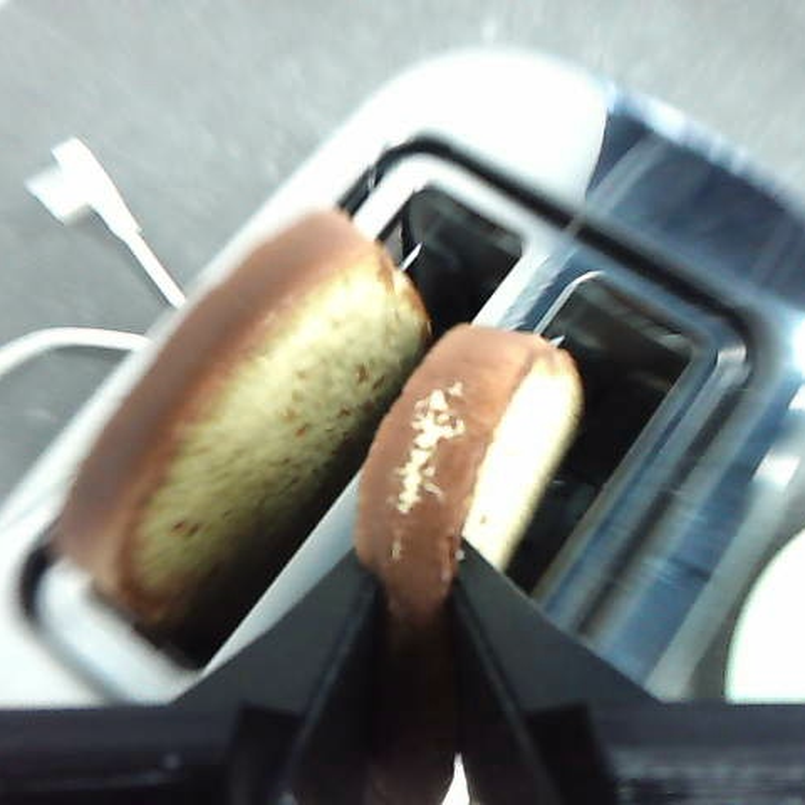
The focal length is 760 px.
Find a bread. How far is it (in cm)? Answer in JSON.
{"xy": [475, 435], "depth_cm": 10.8}
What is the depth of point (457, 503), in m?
0.105
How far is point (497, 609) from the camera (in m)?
0.100
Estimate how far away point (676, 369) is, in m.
0.205
